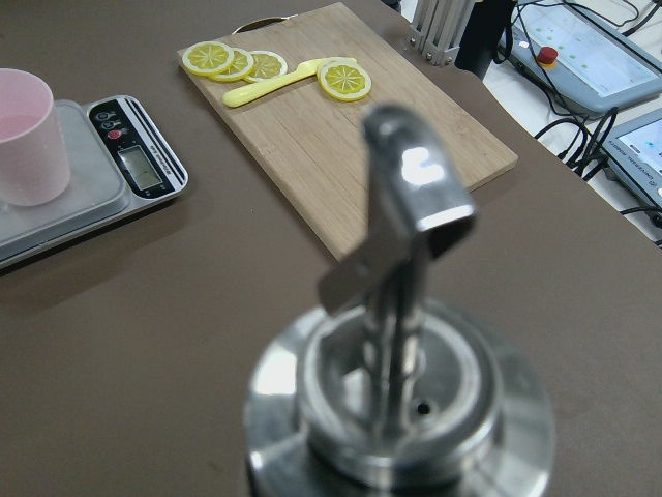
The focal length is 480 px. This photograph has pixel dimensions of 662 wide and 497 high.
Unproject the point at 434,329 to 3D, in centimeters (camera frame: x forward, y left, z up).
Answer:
(14.0, -3.0, -2.4)

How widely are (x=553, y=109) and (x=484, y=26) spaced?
0.18 meters

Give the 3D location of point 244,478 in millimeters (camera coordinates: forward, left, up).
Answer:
(329, 60, -159)

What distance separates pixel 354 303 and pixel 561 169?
0.49 meters

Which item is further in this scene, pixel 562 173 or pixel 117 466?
pixel 562 173

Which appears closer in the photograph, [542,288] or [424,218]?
[424,218]

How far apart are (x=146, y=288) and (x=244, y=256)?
0.09 metres

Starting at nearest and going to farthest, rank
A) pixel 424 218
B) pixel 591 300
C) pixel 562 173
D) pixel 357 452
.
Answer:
1. pixel 424 218
2. pixel 357 452
3. pixel 591 300
4. pixel 562 173

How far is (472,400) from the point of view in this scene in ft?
0.41

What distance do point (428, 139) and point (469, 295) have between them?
1.169 ft

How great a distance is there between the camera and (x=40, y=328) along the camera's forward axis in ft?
1.22

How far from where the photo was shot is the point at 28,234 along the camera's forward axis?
1.223 ft

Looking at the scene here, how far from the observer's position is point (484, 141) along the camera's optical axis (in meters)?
0.52

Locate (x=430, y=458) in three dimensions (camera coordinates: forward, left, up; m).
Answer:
(0.115, -0.024, -0.051)

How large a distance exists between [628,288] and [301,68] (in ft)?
1.34

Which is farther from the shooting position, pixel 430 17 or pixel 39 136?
pixel 430 17

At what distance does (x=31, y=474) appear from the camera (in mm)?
316

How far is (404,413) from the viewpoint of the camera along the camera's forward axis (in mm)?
121

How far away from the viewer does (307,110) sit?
516 mm

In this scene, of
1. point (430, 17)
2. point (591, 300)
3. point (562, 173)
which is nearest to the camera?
point (591, 300)

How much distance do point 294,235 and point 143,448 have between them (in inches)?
8.34

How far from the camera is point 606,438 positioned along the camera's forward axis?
37.2 centimetres

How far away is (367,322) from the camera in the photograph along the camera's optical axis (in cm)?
11.7
